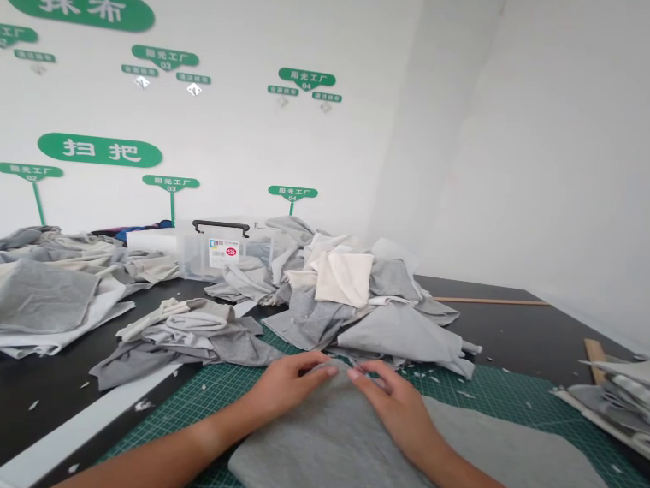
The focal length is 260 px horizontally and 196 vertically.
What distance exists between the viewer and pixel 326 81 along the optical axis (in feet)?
5.157

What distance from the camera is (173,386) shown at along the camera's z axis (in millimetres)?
368

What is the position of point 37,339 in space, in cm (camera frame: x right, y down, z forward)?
(-54.0, 23.7, 40.8)

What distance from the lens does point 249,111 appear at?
5.019ft

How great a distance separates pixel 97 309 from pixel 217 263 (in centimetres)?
36.7

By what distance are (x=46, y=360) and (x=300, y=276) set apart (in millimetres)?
561

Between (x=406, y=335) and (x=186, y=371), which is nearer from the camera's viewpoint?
(x=186, y=371)

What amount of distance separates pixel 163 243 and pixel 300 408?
1.008 metres

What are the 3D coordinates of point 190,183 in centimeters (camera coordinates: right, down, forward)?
(-87.3, -51.6, 163.9)

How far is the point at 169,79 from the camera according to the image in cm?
138.9

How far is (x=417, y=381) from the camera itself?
0.477 meters

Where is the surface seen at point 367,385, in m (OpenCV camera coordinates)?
(0.056, 0.252, 0.341)

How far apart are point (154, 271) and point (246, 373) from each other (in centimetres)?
66.1

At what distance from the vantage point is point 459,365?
0.508 meters

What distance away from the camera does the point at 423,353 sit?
497 millimetres

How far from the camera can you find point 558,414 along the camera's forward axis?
0.452 m

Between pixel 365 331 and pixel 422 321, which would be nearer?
pixel 365 331

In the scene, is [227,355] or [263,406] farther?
[227,355]

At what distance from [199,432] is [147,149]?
1898 mm

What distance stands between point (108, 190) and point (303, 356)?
195.4cm

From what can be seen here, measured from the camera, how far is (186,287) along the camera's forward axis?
900 millimetres

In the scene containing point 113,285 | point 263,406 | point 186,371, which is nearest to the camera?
point 263,406

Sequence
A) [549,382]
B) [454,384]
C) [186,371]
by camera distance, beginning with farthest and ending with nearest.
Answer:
[549,382] > [454,384] > [186,371]
